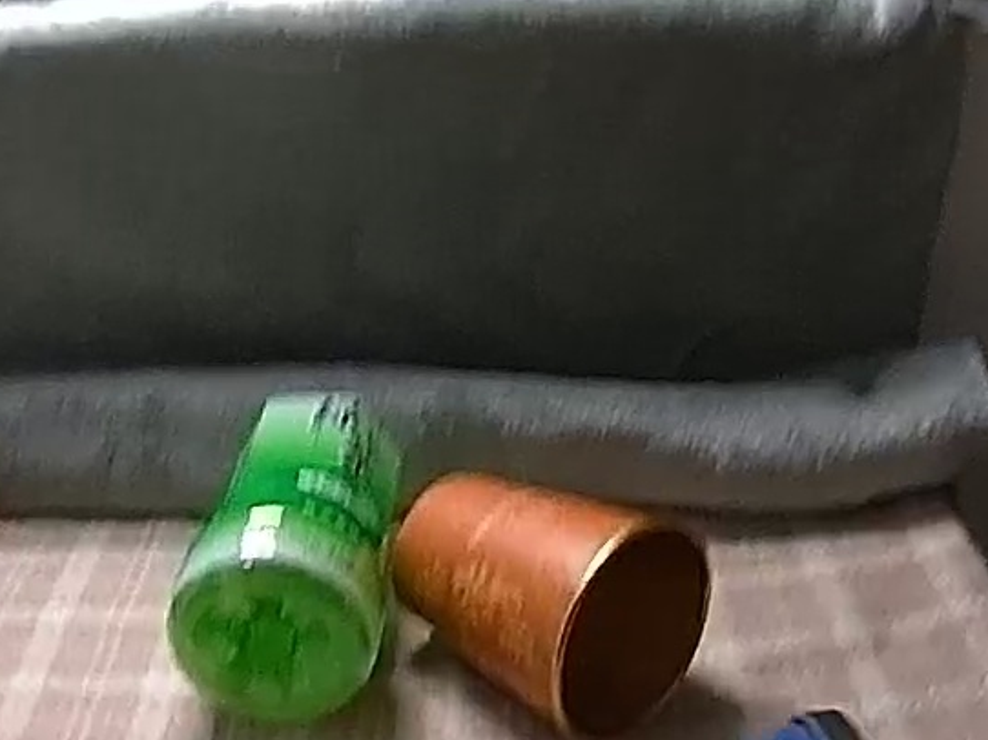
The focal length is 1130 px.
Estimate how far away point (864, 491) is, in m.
0.40
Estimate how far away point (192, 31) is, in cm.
41.5
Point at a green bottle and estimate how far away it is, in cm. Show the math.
Location: (279, 602)
Endpoints: (191, 548), (386, 564)
Size in the image = sqrt((386 - 191)**2 + (564 - 548)**2) = 196 px
True size ~ 5.9 cm
Distance from the camera = focal length * true size / size in the image = 1130 * 5.9 / 196 = 34.0 cm
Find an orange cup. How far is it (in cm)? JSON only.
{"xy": [573, 602], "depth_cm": 29.3}
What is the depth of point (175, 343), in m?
0.47
